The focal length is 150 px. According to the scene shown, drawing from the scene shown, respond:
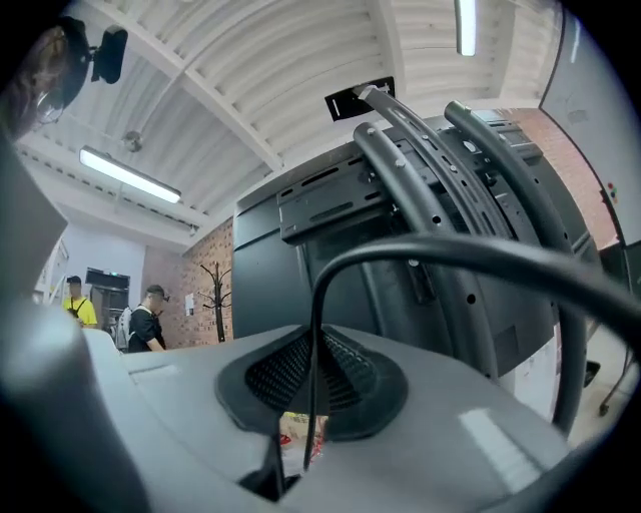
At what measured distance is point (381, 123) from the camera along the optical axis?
45.94 inches

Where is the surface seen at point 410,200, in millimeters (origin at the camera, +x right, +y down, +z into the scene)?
(112, -64, 165)

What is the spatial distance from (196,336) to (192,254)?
1164mm

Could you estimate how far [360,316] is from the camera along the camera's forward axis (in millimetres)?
255

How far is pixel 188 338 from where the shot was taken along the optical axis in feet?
5.089

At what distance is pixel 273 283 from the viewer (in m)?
0.346

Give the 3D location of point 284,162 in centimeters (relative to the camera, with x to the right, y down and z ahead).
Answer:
(-40.3, -105.8, 160.0)

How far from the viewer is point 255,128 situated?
1.161 metres

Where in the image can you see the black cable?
(430, 250)

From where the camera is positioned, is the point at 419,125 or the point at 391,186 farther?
the point at 419,125

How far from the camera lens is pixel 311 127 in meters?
1.288

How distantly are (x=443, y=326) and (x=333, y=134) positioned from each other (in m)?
1.858

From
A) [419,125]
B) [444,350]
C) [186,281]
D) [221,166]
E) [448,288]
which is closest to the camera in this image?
[448,288]

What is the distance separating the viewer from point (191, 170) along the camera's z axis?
4.221 ft

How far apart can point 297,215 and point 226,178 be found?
1.863m

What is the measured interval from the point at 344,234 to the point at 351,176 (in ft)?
0.377

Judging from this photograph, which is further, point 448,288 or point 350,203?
point 350,203

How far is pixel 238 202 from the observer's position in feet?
1.822
